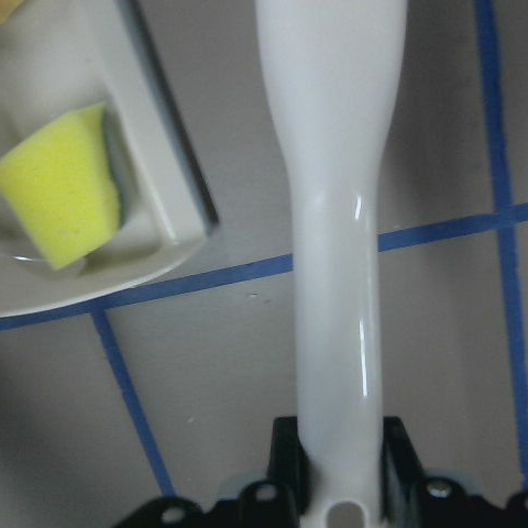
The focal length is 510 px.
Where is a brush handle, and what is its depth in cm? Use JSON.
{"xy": [330, 52], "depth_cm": 13.2}
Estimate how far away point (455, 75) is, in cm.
24.8
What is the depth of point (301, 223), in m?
0.14
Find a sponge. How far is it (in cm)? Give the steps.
Position in the image: (53, 178)
Endpoints: (39, 131), (112, 237)
Span in pixels = √((112 − 39)² + (237 − 131)²) = 129 px
True span ≈ 6.1 cm
Depth = focal length × true span ÷ span in pixels = 510 × 6.1 ÷ 129 = 24.1 cm
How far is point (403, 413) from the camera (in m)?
0.32
